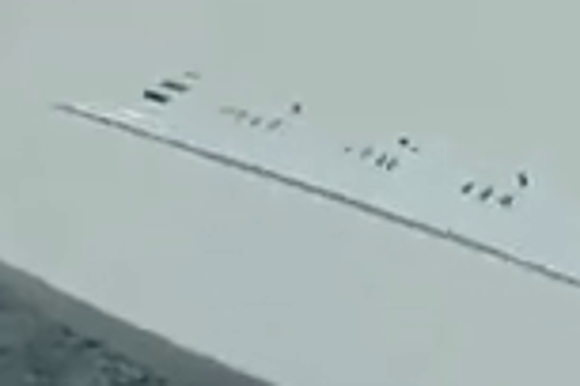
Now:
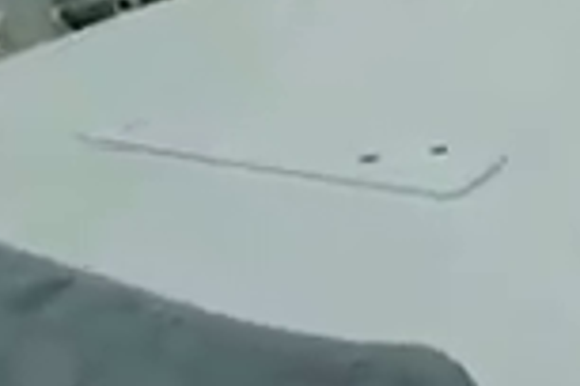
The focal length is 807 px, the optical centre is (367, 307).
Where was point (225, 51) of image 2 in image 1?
out of view
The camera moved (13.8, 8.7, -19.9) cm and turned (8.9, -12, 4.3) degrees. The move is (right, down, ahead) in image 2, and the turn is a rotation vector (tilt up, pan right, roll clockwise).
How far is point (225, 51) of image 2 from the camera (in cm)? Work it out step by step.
Same point in image 1: out of view, so can't triangulate
Estimated depth ≈ 67.9 cm
